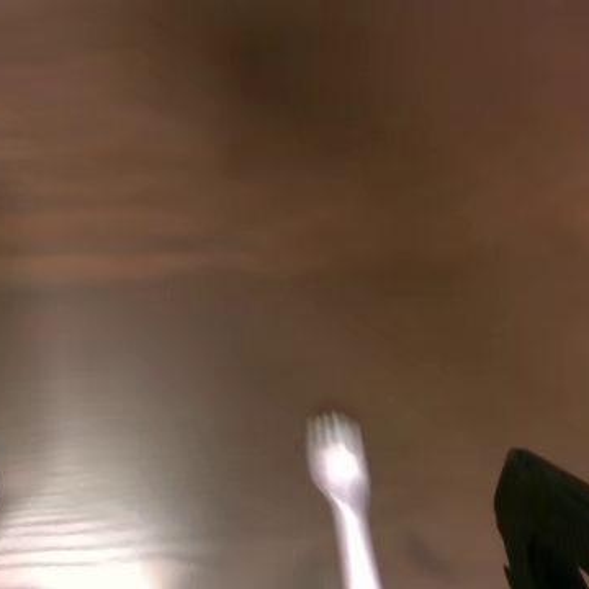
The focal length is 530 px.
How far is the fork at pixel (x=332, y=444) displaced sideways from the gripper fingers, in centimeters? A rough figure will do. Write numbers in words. Six centimetres to the right.
